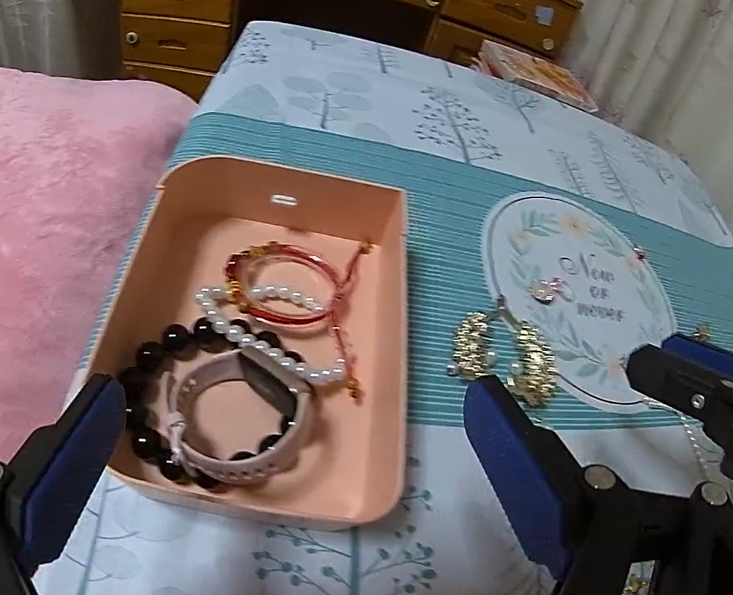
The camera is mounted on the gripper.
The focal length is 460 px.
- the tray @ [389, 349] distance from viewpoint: 22.0 centimetres
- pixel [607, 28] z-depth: 85.3 centimetres
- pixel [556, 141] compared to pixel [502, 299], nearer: Pixel [502, 299]
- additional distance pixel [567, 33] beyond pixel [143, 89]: 42.2 centimetres
